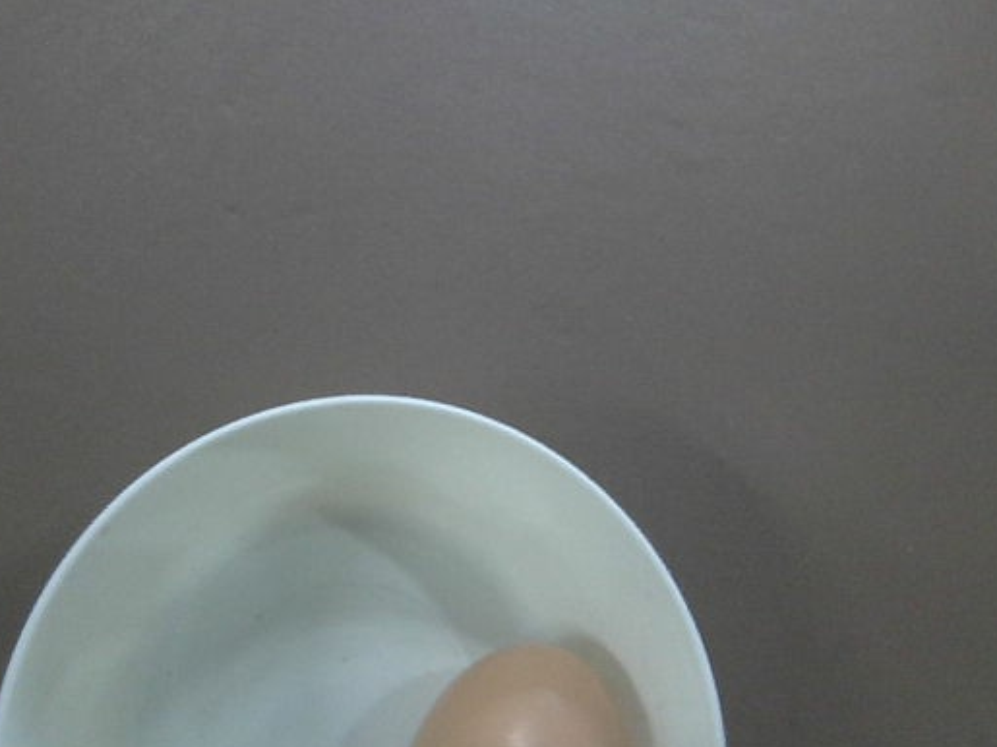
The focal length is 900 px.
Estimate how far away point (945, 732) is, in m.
0.209
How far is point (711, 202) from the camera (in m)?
0.239
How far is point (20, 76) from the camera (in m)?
0.217
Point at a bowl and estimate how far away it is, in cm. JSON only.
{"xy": [235, 655], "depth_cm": 18.7}
